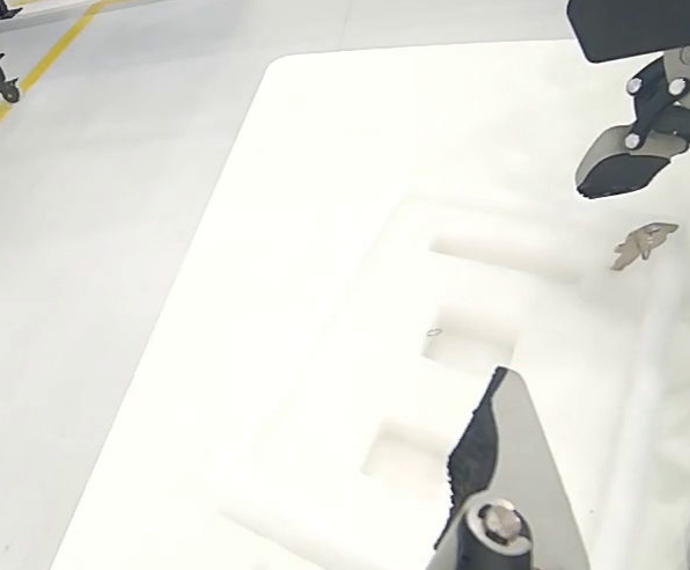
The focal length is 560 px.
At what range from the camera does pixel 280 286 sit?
0.421 meters

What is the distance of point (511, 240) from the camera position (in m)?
0.439

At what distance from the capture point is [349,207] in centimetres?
47.7

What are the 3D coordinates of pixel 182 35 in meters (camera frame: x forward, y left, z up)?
(2.575, 0.742, 1.164)

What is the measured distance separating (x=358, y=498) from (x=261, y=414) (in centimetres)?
7.4

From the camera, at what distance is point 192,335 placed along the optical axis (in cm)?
41.5

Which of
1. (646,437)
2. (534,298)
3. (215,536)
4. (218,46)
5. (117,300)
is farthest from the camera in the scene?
(218,46)

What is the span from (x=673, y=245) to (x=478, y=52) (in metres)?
0.349

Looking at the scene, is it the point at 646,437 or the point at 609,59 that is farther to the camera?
the point at 646,437

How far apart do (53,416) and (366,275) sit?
37.47 inches

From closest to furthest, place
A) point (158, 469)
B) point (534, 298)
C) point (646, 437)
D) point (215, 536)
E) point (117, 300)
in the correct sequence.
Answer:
point (215, 536) < point (158, 469) < point (646, 437) < point (534, 298) < point (117, 300)

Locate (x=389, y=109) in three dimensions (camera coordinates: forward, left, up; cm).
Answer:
(64.1, -4.5, 18.6)

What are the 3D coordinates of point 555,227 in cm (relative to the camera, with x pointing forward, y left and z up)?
(44.4, -14.6, 3.9)

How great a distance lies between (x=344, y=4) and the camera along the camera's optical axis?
8.285 ft

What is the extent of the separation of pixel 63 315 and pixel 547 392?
126.1 centimetres

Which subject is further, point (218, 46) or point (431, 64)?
point (218, 46)

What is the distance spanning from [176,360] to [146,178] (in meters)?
1.477

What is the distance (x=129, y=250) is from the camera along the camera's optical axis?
4.809 feet

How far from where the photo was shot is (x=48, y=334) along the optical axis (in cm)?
125.4

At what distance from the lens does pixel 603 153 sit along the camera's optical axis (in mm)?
372

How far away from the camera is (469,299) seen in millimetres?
400

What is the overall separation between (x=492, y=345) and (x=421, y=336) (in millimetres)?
42

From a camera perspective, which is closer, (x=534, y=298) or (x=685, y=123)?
(x=685, y=123)
